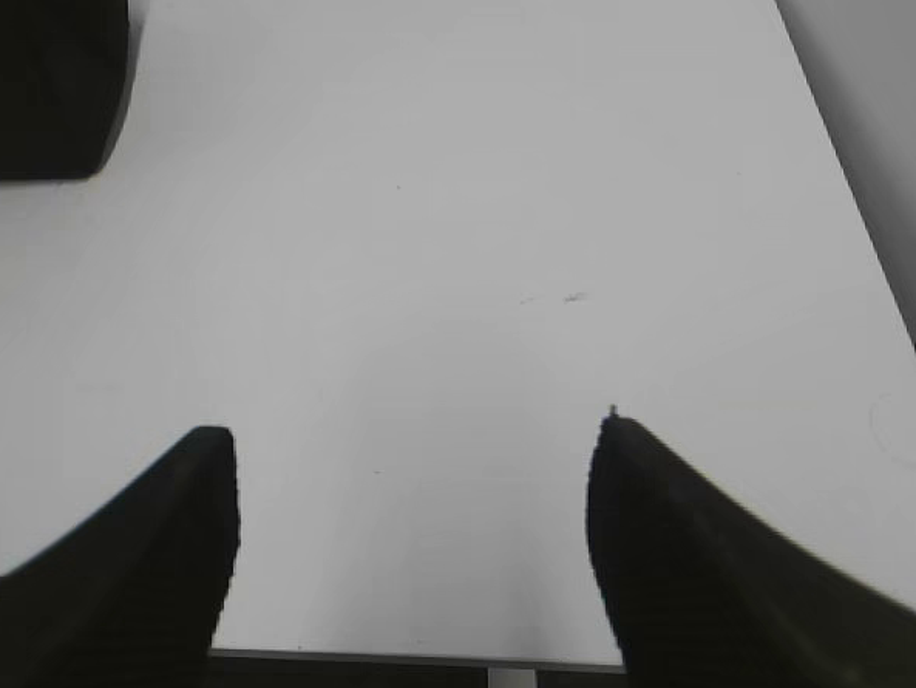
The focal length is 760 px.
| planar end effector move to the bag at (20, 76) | left: 194mm / up: 28mm |
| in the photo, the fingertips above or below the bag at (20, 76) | below |
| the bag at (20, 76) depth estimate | 386mm |
